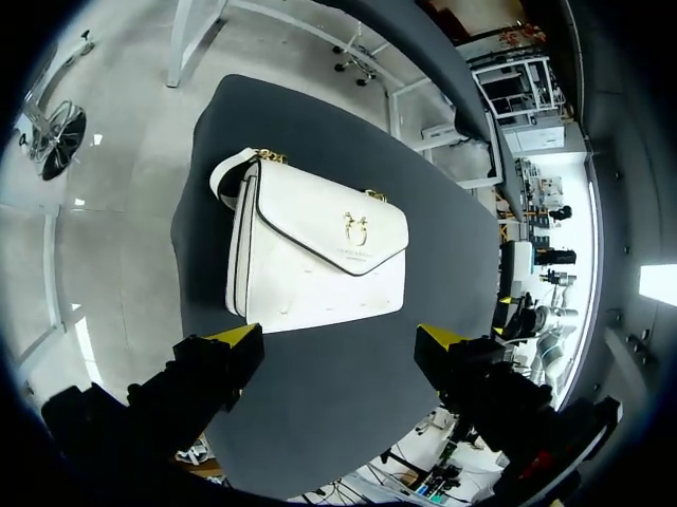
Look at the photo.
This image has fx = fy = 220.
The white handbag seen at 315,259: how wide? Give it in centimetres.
It measures about 13.1 cm.
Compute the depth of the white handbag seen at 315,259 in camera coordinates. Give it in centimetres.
The camera is 18.1 cm from the white handbag seen at 315,259.
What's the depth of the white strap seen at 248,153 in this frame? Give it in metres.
About 0.172 m from the camera.
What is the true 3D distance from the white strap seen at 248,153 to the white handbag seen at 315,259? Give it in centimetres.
Best guess: 11.1 cm.
